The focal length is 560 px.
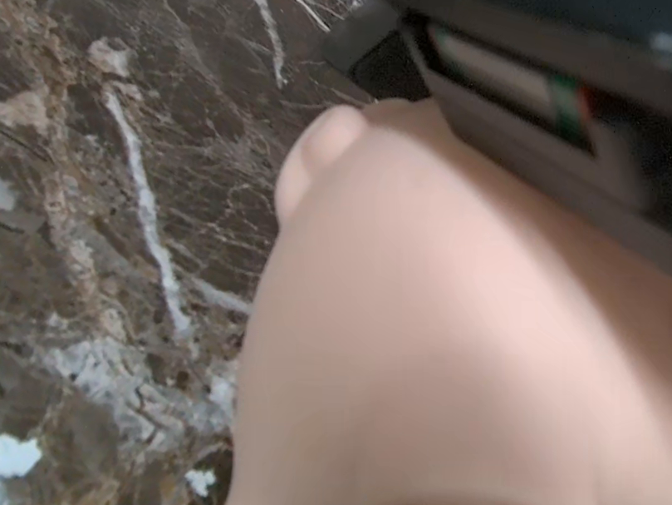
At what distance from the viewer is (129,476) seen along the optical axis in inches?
5.20

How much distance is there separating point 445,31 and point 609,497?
0.06 m

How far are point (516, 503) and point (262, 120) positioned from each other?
0.551ft

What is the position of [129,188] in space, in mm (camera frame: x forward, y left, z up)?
(174, 54, 17)

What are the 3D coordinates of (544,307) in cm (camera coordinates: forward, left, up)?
(6.9, -2.7, -0.7)

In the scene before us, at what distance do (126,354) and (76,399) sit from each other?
13 millimetres

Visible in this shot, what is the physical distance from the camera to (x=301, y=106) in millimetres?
227

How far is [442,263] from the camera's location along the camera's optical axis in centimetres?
7.4

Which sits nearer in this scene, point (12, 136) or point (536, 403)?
point (536, 403)

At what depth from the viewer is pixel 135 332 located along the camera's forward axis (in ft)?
0.49

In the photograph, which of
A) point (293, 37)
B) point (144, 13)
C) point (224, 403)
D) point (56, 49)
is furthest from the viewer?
point (293, 37)

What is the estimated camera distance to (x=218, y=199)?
0.603 ft

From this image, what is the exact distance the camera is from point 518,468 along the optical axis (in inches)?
2.71

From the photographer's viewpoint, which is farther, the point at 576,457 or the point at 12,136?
the point at 12,136

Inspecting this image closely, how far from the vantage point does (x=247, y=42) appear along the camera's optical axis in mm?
236

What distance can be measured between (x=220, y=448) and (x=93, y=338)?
3.7 cm

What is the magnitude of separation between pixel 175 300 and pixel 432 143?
97 mm

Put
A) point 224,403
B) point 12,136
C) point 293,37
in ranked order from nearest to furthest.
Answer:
point 224,403 < point 12,136 < point 293,37

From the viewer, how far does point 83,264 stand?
15.6 centimetres

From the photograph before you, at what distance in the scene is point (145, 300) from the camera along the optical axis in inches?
6.14

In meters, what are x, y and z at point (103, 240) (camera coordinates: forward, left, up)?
(0.162, 0.056, 0.003)

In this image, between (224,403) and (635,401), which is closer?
(635,401)
